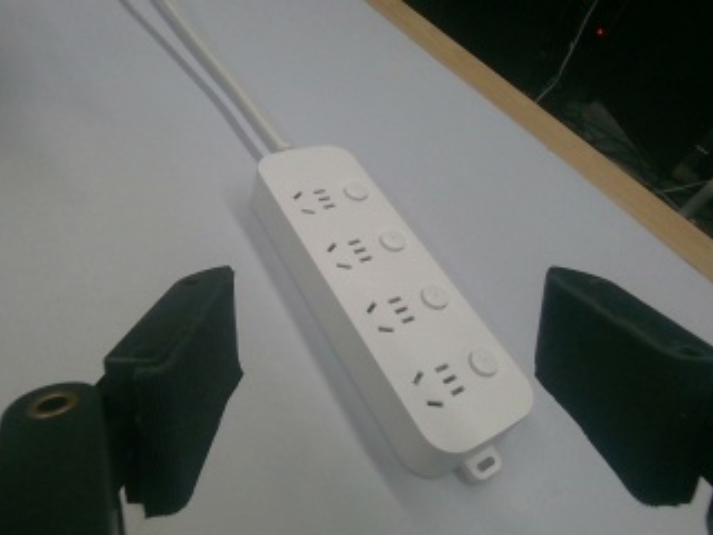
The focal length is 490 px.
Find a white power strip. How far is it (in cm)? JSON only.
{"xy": [444, 386], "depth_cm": 22.4}
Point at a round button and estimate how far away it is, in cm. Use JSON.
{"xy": [482, 362], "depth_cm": 23.5}
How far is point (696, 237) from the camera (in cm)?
43.3
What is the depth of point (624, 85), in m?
1.773
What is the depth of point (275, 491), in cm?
20.8
